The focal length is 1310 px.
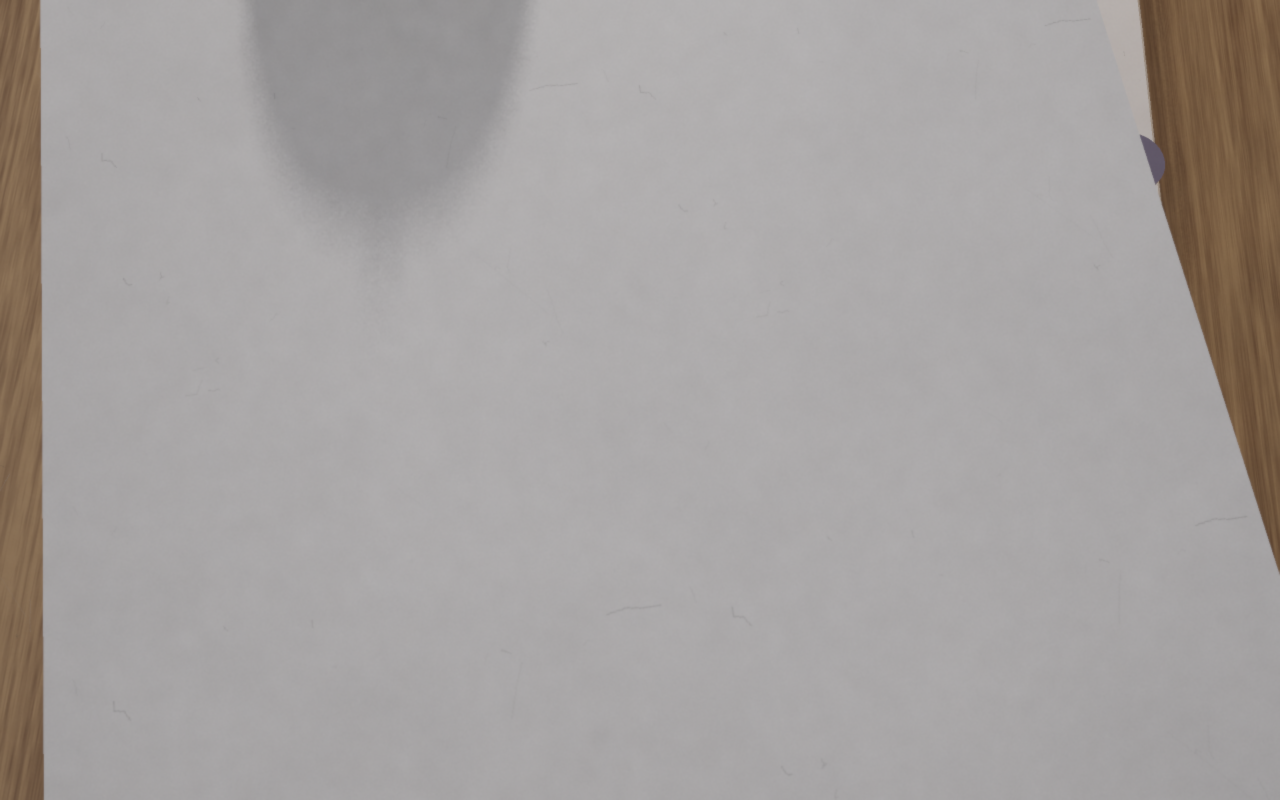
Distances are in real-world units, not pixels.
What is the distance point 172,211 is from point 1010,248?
0.20m

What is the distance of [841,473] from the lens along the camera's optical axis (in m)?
0.29

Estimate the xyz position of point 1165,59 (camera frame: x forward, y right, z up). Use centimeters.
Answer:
(121.1, 48.4, 31.4)

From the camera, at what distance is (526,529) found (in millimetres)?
287

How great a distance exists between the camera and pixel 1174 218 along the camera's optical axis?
1177mm

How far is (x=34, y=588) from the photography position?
133.4 cm

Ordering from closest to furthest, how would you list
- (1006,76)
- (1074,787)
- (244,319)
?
(1074,787) → (244,319) → (1006,76)

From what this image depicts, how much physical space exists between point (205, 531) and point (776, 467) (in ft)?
0.41

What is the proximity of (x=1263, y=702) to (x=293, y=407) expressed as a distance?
219mm

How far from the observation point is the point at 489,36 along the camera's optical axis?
1.080 feet

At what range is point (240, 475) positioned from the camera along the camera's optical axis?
29.1cm

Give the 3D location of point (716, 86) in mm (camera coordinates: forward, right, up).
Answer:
(325, 19, 78)

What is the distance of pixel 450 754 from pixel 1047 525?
138 mm

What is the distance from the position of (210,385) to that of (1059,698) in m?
0.20

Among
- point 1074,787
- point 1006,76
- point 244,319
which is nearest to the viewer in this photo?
point 1074,787

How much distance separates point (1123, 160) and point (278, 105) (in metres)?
0.21

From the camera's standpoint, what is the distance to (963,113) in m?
0.32

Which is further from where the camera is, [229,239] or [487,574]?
[229,239]

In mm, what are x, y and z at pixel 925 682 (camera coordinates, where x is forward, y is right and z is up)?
(277, 60, -60)

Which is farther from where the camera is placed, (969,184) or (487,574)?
(969,184)

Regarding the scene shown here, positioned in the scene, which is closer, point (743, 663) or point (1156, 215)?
point (743, 663)

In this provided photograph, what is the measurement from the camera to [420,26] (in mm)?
330

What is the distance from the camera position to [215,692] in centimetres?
27.5
